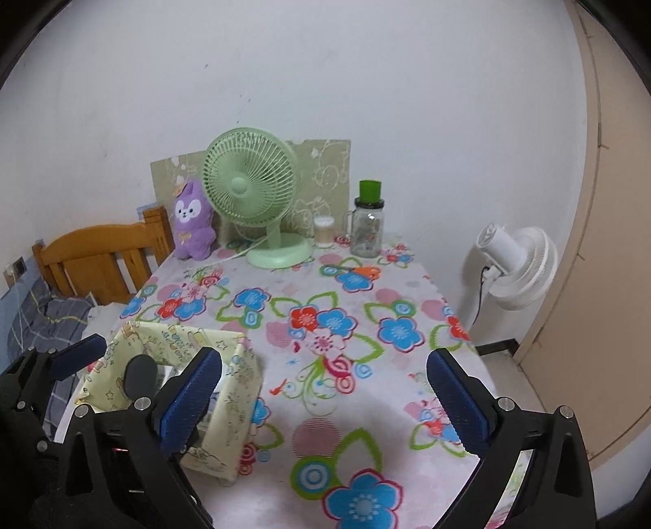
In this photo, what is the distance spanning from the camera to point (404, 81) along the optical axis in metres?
0.49

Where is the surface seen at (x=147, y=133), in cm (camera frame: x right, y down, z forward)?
(-52.5, -43.4, 51.3)

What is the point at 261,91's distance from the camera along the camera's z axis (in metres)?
0.50

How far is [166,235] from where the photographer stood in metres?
0.66

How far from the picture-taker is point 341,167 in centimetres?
63.3

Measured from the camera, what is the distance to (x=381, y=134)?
58.3 cm

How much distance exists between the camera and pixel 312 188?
0.66 m

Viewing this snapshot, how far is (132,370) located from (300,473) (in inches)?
10.18

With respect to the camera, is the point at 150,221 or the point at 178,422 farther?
the point at 150,221

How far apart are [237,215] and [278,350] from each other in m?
0.29

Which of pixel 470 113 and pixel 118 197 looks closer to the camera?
pixel 470 113

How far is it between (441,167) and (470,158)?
0.11m

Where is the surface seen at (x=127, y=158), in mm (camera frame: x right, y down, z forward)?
(-619, -379, 542)

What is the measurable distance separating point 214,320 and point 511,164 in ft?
3.20

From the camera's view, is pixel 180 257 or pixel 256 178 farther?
pixel 180 257

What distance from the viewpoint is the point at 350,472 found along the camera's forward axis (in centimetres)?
21.6

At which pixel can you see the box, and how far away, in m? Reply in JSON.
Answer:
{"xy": [240, 391], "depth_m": 0.240}

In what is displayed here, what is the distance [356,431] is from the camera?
26.1 cm
